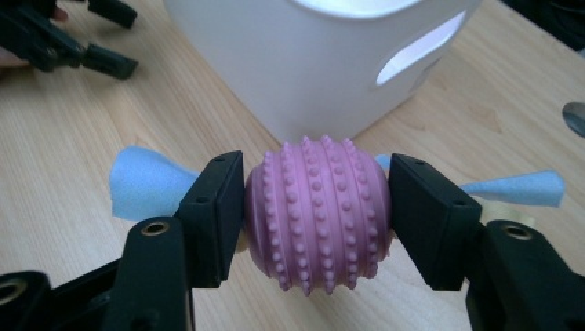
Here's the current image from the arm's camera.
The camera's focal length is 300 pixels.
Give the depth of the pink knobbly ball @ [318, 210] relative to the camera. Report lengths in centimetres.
8.5 centimetres
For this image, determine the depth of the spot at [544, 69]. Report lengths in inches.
13.0 inches
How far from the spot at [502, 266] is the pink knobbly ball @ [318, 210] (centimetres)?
4.4 centimetres
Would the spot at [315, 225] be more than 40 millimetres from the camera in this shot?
yes
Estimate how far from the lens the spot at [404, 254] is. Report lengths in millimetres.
229 millimetres
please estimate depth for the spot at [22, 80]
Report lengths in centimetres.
28.1 centimetres
